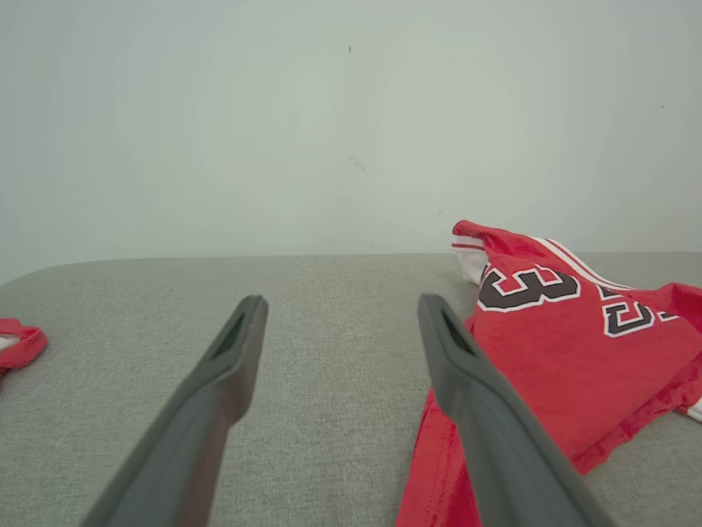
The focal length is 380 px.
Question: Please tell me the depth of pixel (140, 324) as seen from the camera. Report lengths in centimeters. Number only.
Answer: 32.0

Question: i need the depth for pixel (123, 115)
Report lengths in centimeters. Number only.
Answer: 54.6

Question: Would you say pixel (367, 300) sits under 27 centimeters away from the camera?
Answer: No

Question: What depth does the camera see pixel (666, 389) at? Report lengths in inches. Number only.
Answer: 10.4

